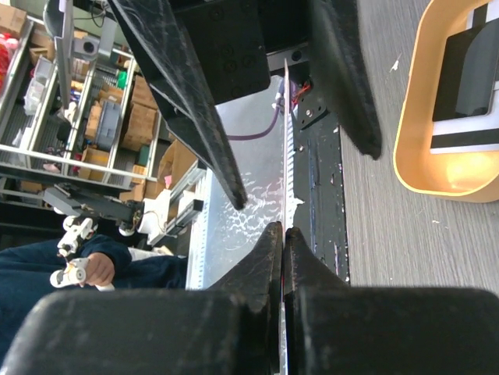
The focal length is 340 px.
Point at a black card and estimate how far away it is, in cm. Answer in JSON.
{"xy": [468, 70], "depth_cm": 29.6}
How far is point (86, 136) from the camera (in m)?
3.575
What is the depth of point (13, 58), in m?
3.335
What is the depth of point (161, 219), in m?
1.052
